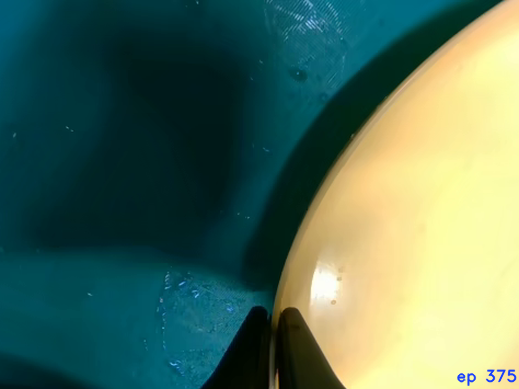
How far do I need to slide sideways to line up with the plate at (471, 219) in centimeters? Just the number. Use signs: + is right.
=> 5.7
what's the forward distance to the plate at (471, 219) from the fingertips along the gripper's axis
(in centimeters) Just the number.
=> 1.8
